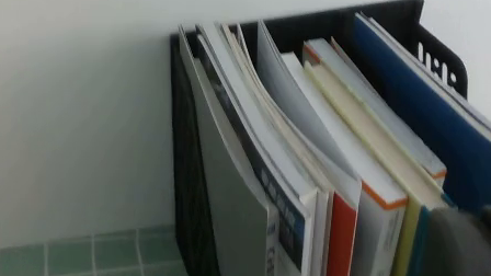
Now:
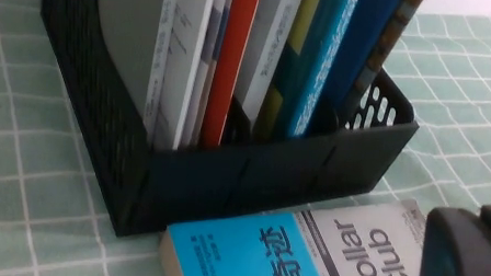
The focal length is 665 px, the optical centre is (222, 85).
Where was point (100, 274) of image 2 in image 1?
out of view
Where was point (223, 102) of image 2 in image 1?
out of view
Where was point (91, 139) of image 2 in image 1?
out of view
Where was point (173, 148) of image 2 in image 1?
out of view
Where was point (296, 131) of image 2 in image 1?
out of view
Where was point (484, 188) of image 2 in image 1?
out of view
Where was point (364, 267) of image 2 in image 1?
out of view
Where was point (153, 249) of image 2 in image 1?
out of view
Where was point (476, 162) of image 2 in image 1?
out of view
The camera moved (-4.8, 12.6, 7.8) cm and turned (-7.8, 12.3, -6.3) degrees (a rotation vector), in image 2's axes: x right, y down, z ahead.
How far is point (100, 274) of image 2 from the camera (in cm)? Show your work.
Same point in image 1: out of view, so can't triangulate
Depth ≈ 47.8 cm
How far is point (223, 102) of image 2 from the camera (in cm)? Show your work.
Same point in image 1: out of view, so can't triangulate
Depth ≈ 45.0 cm
